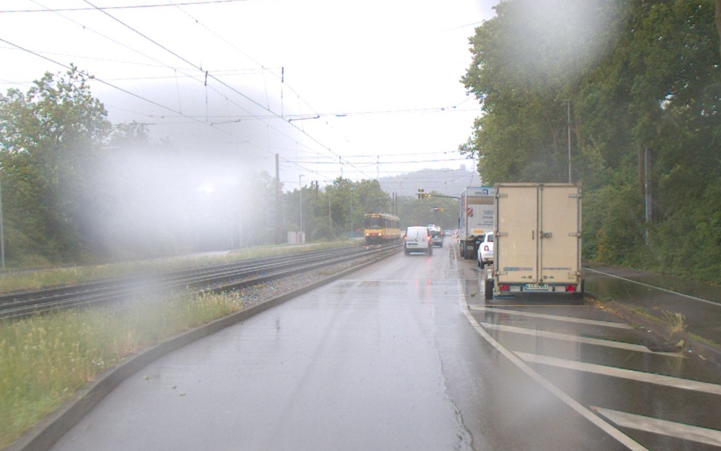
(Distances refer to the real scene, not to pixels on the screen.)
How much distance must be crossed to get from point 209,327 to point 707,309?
834 centimetres

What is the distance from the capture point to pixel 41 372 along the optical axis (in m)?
8.27

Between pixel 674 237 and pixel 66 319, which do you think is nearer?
pixel 66 319

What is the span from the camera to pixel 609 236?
3569 centimetres

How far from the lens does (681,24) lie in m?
27.7

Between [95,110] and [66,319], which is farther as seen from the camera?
[95,110]

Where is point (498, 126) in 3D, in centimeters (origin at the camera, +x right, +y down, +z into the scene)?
(1126, -771, 7470)

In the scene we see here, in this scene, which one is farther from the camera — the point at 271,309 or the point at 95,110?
the point at 95,110

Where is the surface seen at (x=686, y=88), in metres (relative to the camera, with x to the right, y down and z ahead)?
(12.20, -4.87, 33.88)

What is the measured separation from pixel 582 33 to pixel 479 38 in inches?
969

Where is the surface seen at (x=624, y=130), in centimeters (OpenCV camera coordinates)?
(912, -314, 3150)

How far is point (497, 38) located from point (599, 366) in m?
42.6

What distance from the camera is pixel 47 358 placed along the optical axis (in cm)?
872

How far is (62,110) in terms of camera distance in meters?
67.2

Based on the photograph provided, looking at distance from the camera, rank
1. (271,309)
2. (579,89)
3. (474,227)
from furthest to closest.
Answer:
(474,227) > (579,89) > (271,309)

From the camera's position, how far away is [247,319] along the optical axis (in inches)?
632

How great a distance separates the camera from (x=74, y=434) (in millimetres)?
6991

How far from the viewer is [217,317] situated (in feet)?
48.7

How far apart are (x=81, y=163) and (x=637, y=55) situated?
161ft

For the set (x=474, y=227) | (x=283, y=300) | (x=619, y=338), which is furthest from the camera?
(x=474, y=227)

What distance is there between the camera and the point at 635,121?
103 ft

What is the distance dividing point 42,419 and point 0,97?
2584 inches

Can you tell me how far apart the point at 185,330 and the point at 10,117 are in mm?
62145
